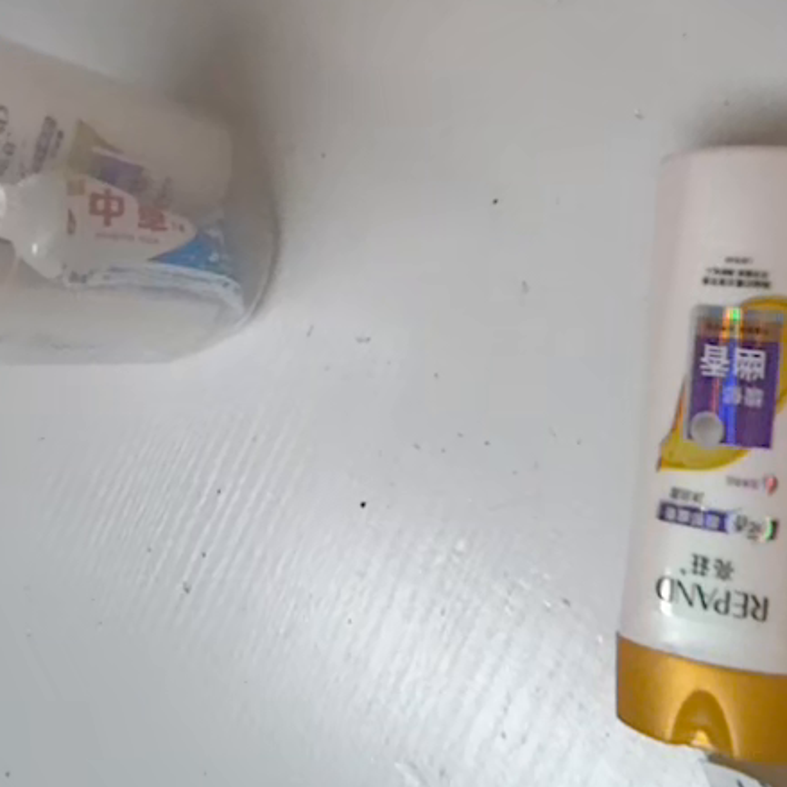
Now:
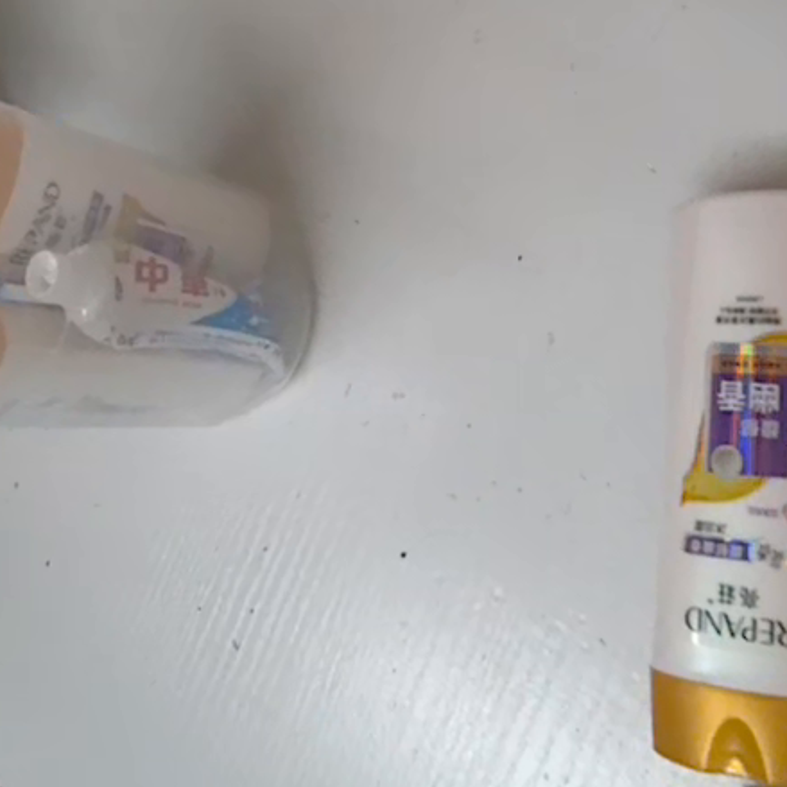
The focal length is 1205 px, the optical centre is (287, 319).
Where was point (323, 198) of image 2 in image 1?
[289, 128]
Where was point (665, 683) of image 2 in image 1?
[633, 651]
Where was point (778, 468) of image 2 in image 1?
[761, 438]
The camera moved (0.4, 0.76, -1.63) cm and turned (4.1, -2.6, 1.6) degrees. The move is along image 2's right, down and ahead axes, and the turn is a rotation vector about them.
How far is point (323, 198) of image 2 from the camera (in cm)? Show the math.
In image 1: (289, 128)
Lens distortion: small, but non-square pixels can throw off triangulation
Depth by eye ≈ 35.8 cm
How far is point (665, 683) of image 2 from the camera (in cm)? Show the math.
In image 1: (633, 651)
Lens distortion: small, but non-square pixels can throw off triangulation
Depth by eye ≈ 26.6 cm
